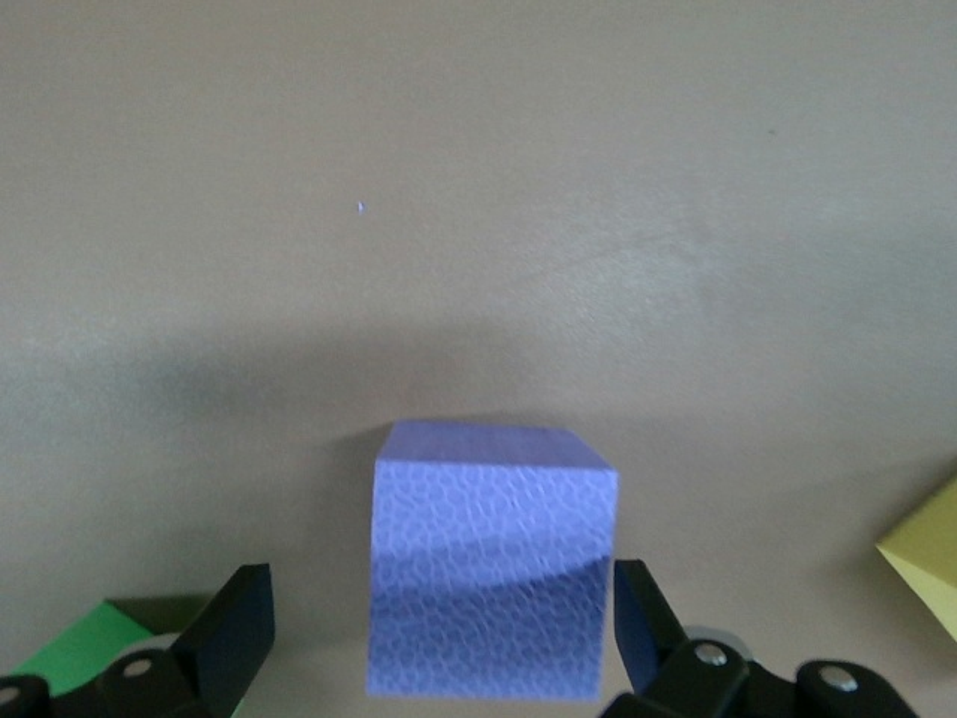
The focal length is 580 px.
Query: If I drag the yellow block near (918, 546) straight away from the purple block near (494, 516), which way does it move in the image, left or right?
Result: Right.
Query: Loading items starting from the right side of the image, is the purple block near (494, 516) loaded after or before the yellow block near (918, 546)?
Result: After.
